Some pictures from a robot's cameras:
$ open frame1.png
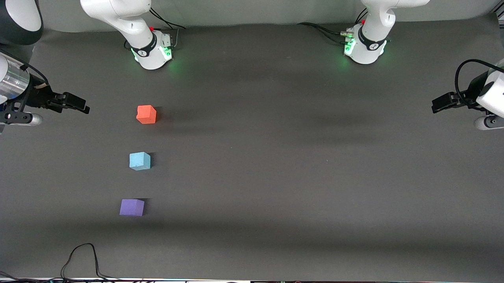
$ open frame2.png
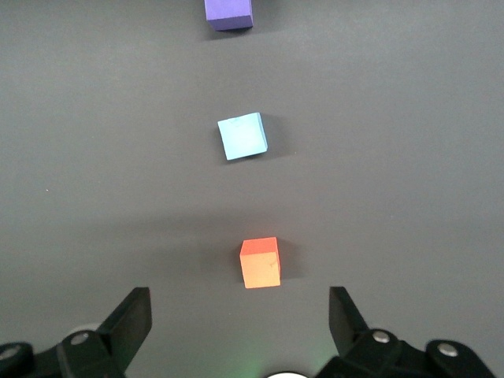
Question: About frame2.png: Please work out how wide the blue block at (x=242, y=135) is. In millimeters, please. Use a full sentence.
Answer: Width-wise, the blue block at (x=242, y=135) comes in at 62 millimeters.

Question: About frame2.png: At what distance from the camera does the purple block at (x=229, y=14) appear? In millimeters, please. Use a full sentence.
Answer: From where the picture was taken, the purple block at (x=229, y=14) is about 411 millimeters away.

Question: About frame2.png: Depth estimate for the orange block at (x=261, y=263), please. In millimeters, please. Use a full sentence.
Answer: The orange block at (x=261, y=263) appears at a camera distance of 499 millimeters.

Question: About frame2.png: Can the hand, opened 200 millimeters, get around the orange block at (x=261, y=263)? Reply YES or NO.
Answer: YES

